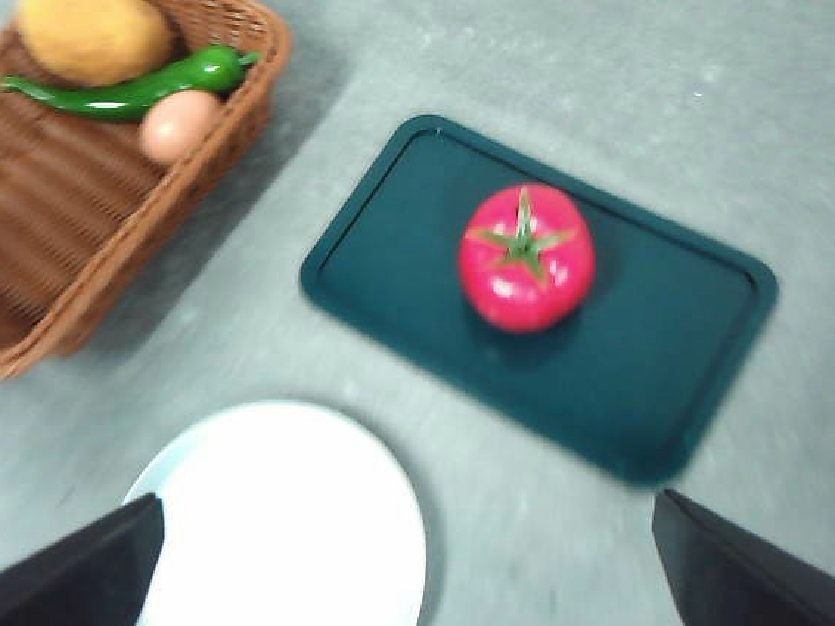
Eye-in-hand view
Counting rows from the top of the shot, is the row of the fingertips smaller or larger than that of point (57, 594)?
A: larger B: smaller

B: smaller

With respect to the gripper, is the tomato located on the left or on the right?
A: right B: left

A: right

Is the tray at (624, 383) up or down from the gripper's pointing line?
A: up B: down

B: down

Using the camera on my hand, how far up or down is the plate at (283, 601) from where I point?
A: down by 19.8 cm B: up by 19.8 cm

A: down by 19.8 cm

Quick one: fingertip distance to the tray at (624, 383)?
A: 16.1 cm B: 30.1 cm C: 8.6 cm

B: 30.1 cm

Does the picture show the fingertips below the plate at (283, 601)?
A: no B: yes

A: no

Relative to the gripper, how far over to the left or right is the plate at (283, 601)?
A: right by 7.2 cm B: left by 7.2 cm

B: left by 7.2 cm

